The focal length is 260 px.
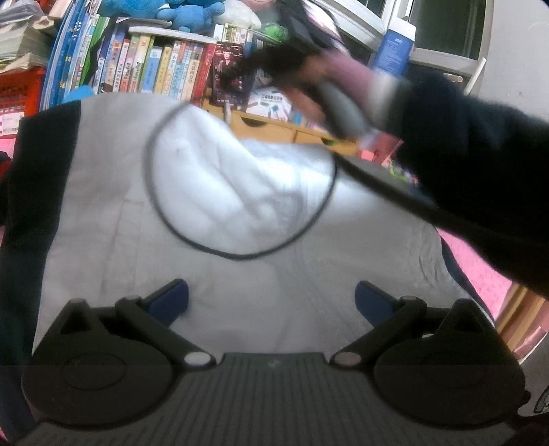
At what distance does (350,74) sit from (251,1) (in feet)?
1.678

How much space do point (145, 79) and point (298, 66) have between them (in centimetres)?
39.5

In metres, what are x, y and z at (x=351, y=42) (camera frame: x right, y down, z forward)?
(0.293, -0.668, 0.754)

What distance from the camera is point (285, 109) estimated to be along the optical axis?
1.936 feet

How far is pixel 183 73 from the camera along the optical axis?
0.460m

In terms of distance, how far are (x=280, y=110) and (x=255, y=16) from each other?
0.290 meters

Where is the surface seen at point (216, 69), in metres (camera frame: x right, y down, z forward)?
(-0.124, -0.332, 0.481)

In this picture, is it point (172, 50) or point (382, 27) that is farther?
point (382, 27)

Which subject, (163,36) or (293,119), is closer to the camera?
(163,36)

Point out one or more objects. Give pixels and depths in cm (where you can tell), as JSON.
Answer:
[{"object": "dark sleeve", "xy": [480, 164]}, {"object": "wooden drawer box", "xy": [274, 126], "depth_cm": 59.3}, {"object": "black cable", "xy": [240, 256]}]

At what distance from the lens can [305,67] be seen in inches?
8.34

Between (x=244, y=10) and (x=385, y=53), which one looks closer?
(x=244, y=10)

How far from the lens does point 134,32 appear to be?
350 mm

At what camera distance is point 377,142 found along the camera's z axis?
67.5 cm

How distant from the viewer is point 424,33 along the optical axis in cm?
68.6

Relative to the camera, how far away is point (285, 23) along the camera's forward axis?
0.196 m

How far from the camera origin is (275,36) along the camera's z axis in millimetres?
562

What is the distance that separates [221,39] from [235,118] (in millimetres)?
203
